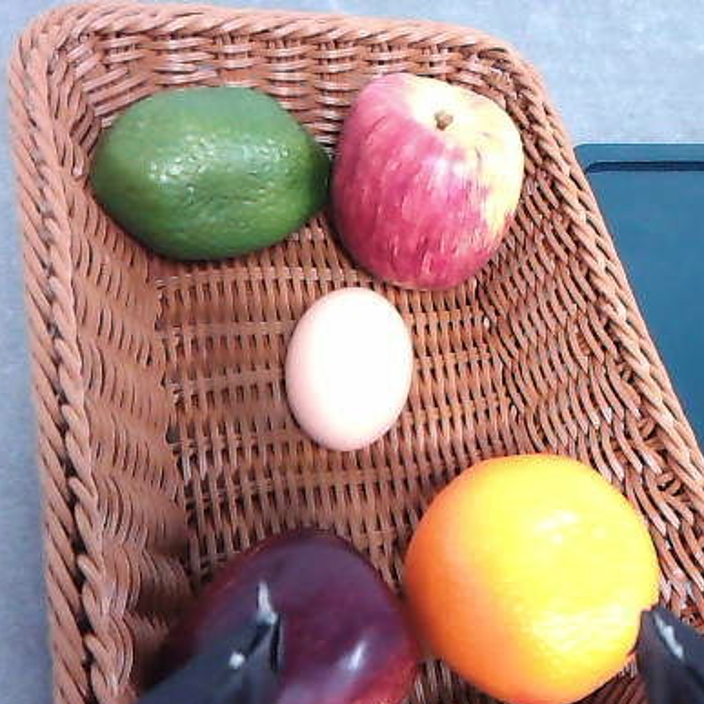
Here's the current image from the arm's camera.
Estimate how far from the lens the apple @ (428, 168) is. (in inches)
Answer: 11.1 in.
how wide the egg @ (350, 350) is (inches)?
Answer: 1.7 in.
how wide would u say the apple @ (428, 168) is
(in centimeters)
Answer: 6.6 cm.
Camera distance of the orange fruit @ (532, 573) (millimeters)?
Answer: 232 mm.
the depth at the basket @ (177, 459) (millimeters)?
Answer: 280 mm.
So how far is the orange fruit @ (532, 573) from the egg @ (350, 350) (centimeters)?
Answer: 9.7 cm.
